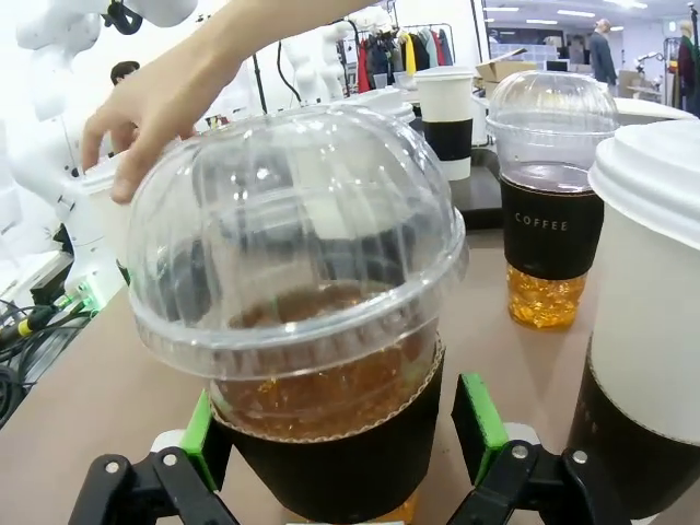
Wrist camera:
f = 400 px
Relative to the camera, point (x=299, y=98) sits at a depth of 216cm.
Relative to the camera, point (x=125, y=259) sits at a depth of 25cm.
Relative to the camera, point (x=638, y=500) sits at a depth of 10cm.
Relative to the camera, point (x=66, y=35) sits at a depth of 57cm.
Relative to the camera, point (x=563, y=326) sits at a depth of 26cm.
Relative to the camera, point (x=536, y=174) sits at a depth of 21cm.
